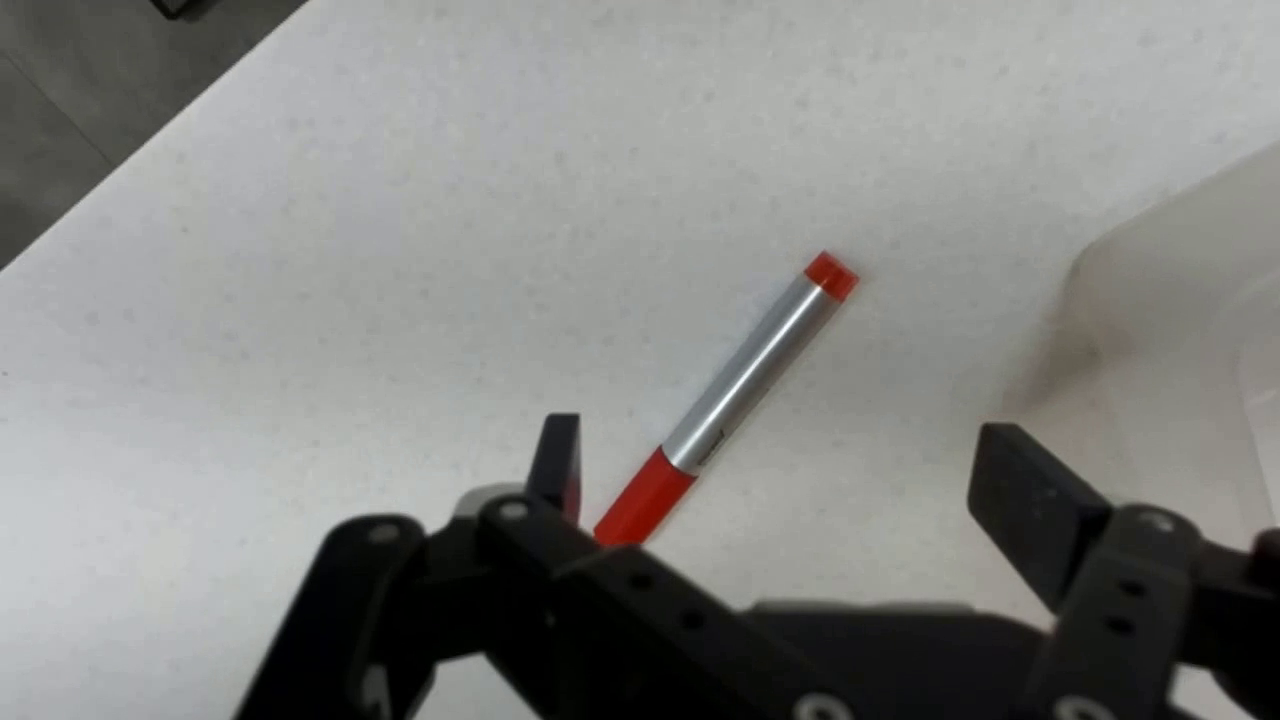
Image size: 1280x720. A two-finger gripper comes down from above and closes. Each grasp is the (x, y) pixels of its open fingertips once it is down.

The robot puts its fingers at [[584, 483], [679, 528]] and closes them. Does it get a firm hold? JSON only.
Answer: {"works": false, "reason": "off_balance"}

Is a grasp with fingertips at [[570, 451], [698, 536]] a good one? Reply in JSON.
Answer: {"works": false, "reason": "off_balance"}

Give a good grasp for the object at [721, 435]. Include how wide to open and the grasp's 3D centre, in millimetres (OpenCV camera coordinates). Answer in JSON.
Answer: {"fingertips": [[679, 377], [758, 429]], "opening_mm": 37, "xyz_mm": [27, 15, 266]}

